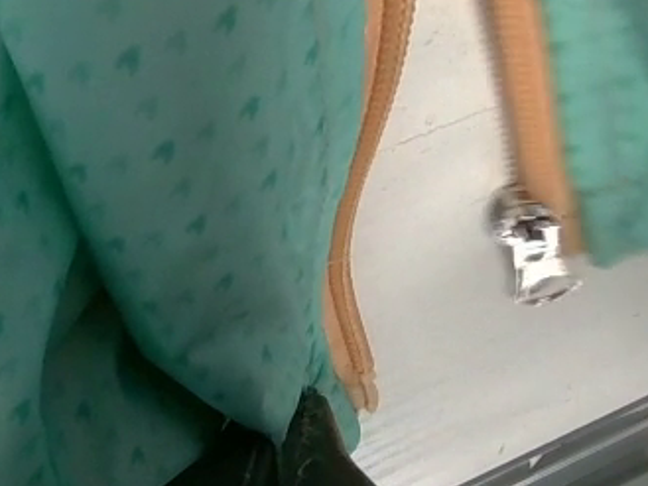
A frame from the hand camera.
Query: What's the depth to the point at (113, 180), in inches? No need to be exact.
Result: The depth is 3 in.
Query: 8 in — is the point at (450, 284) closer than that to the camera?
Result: yes
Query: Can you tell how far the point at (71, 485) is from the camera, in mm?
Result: The point at (71, 485) sits about 92 mm away.
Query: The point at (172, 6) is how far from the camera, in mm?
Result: Estimated at 71 mm.
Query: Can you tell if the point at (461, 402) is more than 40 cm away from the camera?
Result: no
